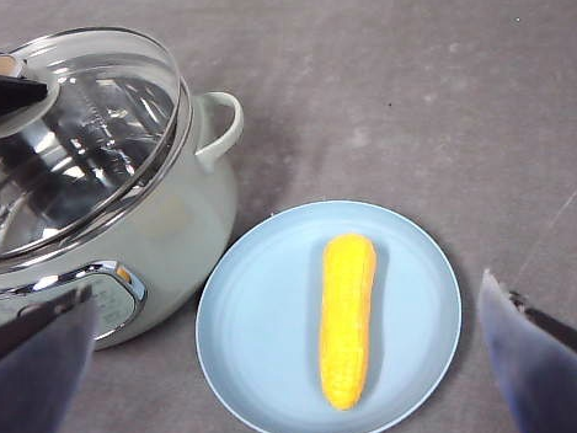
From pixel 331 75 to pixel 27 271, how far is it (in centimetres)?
39.7

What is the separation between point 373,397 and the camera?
39.1cm

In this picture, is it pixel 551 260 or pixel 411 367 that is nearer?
pixel 411 367

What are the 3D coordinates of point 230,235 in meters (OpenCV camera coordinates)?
(-0.050, 0.017, 0.483)

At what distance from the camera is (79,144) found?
20.58 inches

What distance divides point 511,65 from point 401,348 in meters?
0.335

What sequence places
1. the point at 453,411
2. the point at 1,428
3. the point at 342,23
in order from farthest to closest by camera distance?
the point at 342,23
the point at 453,411
the point at 1,428

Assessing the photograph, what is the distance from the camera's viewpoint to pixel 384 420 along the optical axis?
370 mm

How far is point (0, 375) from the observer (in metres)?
0.093

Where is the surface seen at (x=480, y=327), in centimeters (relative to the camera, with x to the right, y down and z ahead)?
(14.0, 8.1, 40.8)

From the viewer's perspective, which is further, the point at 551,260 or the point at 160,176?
the point at 551,260

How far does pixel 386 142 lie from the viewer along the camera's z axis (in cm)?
54.6

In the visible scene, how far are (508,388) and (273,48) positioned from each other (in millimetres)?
625

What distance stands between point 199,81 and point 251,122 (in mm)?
116

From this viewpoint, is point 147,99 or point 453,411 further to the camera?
point 147,99

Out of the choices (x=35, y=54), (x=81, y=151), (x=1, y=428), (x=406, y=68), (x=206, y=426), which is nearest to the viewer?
(x=1, y=428)

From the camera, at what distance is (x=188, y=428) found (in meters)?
0.411

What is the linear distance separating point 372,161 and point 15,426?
463 mm

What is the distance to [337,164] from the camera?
542mm

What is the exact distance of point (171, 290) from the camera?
43.3 cm

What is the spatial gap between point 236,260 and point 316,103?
222mm

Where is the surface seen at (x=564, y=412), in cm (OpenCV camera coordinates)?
(5.0, 3.5, 10.1)

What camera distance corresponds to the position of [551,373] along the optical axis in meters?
0.104
